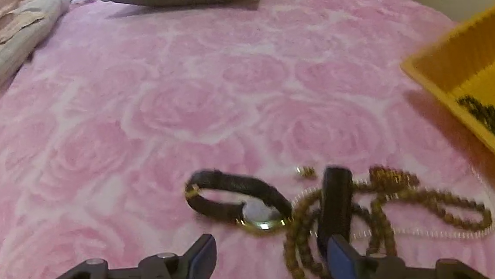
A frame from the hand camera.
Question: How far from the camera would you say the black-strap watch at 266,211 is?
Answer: 231 mm.

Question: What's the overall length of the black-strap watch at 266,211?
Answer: 76 mm.

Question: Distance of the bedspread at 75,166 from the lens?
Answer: 277 mm.

